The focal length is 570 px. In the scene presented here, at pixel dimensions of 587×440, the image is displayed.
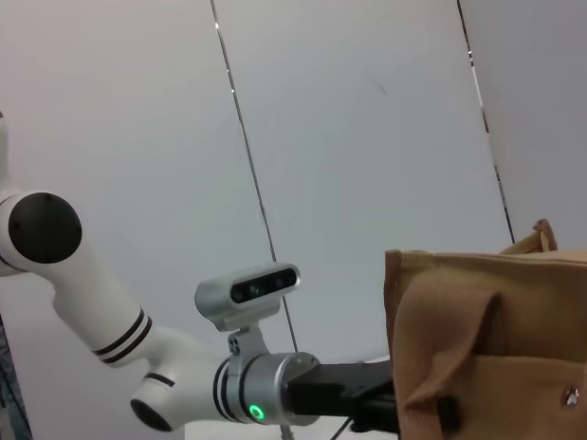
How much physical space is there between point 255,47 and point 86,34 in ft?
0.854

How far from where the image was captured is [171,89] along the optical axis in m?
0.919

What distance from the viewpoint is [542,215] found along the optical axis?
95.9 centimetres

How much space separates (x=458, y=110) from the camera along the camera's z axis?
3.347ft

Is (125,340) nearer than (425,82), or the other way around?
(125,340)

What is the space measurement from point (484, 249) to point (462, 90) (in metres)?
0.288

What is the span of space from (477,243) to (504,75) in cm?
29.4

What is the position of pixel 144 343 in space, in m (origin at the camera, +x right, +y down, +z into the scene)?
(-0.145, 0.121, 0.563)

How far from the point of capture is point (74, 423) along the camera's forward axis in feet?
2.950

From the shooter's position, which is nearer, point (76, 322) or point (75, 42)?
point (76, 322)

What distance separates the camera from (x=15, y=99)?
0.870 meters

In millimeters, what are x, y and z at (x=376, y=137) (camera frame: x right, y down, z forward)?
(144, -142, 991)

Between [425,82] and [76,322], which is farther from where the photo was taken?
[425,82]

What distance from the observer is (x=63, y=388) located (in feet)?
2.940

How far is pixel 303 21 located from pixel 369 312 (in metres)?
0.508

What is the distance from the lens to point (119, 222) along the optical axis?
0.903 metres

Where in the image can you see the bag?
(492, 351)

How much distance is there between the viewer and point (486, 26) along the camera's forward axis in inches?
37.91
